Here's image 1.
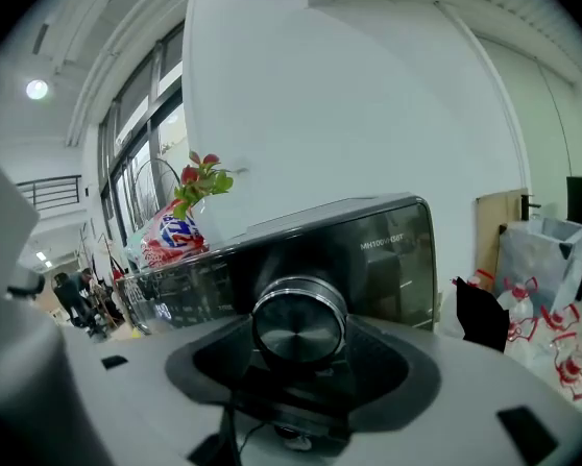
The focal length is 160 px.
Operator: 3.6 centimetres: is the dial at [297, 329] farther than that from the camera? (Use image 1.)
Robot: yes
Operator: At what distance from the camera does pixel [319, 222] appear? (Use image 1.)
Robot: 9.9 centimetres
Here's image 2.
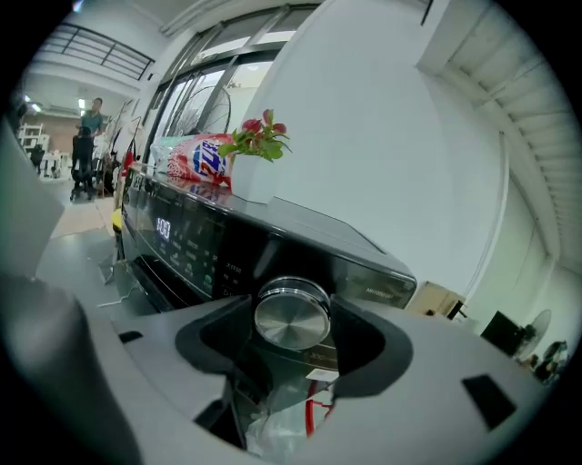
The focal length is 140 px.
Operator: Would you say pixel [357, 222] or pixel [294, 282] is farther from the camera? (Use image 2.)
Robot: pixel [357, 222]
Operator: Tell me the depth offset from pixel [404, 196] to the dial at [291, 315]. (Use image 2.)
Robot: -61.3 centimetres
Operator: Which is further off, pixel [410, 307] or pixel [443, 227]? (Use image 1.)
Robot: pixel [443, 227]
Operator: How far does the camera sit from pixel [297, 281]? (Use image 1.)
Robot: 9.8 centimetres
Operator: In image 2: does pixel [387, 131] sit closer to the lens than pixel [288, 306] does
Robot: no
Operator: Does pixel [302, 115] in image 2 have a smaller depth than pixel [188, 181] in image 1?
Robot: no
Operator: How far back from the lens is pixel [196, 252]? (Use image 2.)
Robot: 12.3 centimetres
